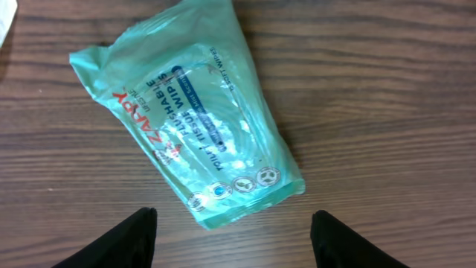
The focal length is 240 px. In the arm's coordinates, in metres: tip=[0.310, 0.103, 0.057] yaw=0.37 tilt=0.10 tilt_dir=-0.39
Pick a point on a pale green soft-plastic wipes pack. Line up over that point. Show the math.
Pale green soft-plastic wipes pack: at (172, 78)
Going straight down, the gripper lands at: (230, 162)
Gap right in the image ≈ -0.025 m
Gap up in the image ≈ 0.046 m
Image right, in the arm's axes = (cos(yaw), sin(yaw)) = (cos(0.37), sin(0.37)) = (0.932, 0.362)
Image up, in the arm's axes = (-sin(yaw), cos(yaw)) = (-0.362, 0.932)
Move = gap right × image right + gap up × image up = -0.025 × (0.932, 0.362) + 0.046 × (-0.362, 0.932) = (-0.040, 0.034) m
Target = tip + move = (0.310, 0.103) + (-0.040, 0.034) = (0.270, 0.137) m
Distance to move = √((-0.040)² + 0.034²) = 0.052 m
Already lined up (within 0.02 m)? 0.052 ≥ 0.02, so no
